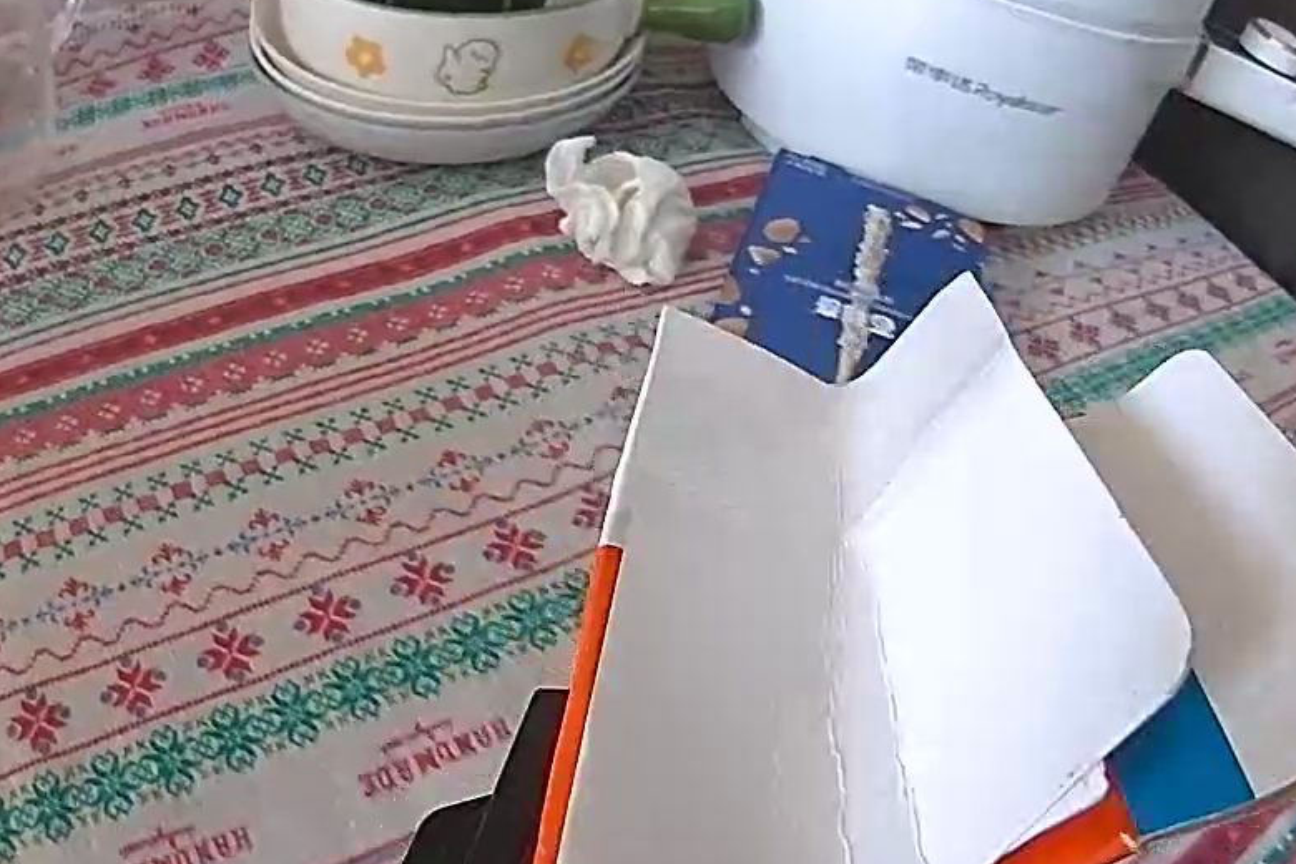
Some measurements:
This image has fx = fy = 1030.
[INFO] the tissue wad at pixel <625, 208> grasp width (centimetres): 6
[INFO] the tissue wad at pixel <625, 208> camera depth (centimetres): 36
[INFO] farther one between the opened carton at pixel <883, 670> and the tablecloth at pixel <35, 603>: tablecloth
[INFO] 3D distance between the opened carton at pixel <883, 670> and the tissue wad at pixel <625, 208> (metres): 0.29
